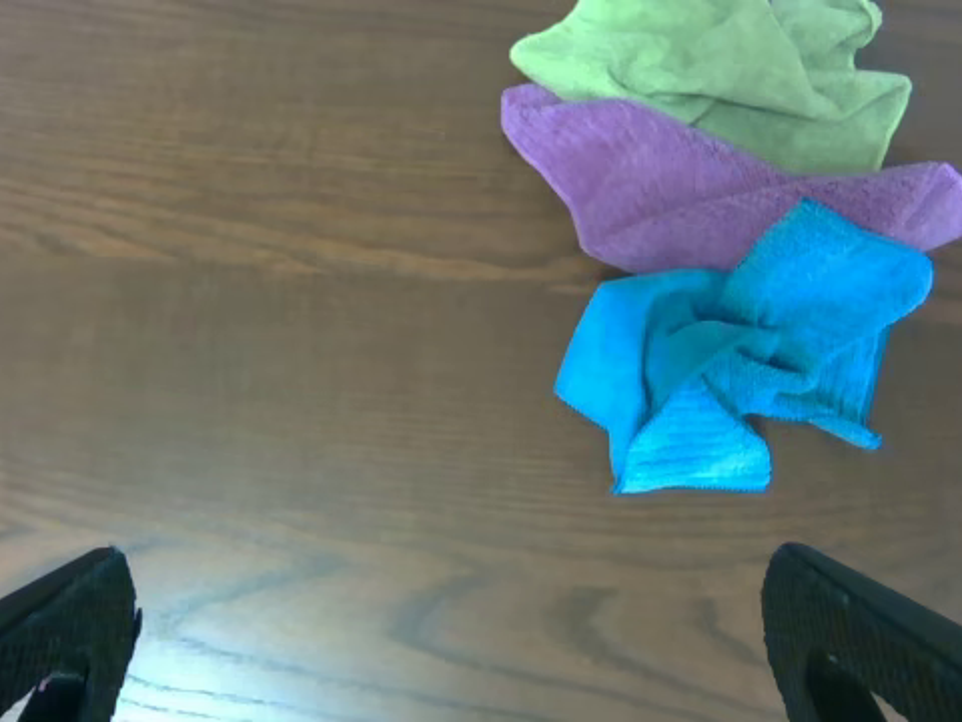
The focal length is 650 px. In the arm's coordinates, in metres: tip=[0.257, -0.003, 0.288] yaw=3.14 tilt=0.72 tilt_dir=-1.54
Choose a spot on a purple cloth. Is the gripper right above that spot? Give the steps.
Purple cloth: pixel (708, 191)
Spot straight below the gripper: (455, 562)
Error right in the image: about 0.151 m
Error up in the image: about 0.210 m
Image right, in the arm's axes = (cos(yaw), sin(yaw)) = (cos(3.14), sin(3.14)) = (-1.000, 0.002)
Image up, in the arm's axes = (-sin(yaw), cos(yaw)) = (-0.002, -1.000)
Move = error right * image right + error up * image up = 0.151 * (-1.000, 0.002) + 0.210 * (-0.002, -1.000) = (-0.151, -0.210) m
Goal = tip + move = (0.257, -0.003) + (-0.151, -0.210) = (0.106, -0.213) m
Distance to move = sqrt((-0.151)^2 + (-0.210)^2) = 0.259 m
Lined up (within 0.02 m)? 0.259 >= 0.02, so no
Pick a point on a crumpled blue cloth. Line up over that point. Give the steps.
Crumpled blue cloth: pixel (736, 372)
Spot straight below the gripper: (455, 562)
Error right in the image: about 0.152 m
Error up in the image: about 0.099 m
Image right, in the arm's axes = (cos(yaw), sin(yaw)) = (cos(3.14), sin(3.14)) = (-1.000, 0.002)
Image up, in the arm's axes = (-sin(yaw), cos(yaw)) = (-0.002, -1.000)
Move = error right * image right + error up * image up = 0.152 * (-1.000, 0.002) + 0.099 * (-0.002, -1.000) = (-0.152, -0.099) m
Goal = tip + move = (0.257, -0.003) + (-0.152, -0.099) = (0.105, -0.102) m
Distance to move = sqrt((-0.152)^2 + (-0.099)^2) = 0.181 m
Already lined up (within 0.02 m)? 0.181 >= 0.02, so no
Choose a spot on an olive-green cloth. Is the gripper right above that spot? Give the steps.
Olive-green cloth: pixel (726, 59)
Spot straight below the gripper: (455, 562)
Error right in the image: about 0.170 m
Error up in the image: about 0.300 m
Image right, in the arm's axes = (cos(yaw), sin(yaw)) = (cos(3.14), sin(3.14)) = (-1.000, 0.002)
Image up, in the arm's axes = (-sin(yaw), cos(yaw)) = (-0.002, -1.000)
Move = error right * image right + error up * image up = 0.170 * (-1.000, 0.002) + 0.300 * (-0.002, -1.000) = (-0.171, -0.300) m
Goal = tip + move = (0.257, -0.003) + (-0.171, -0.300) = (0.086, -0.303) m
Distance to move = sqrt((-0.171)^2 + (-0.300)^2) = 0.345 m
Lined up (within 0.02 m)? 0.345 >= 0.02, so no
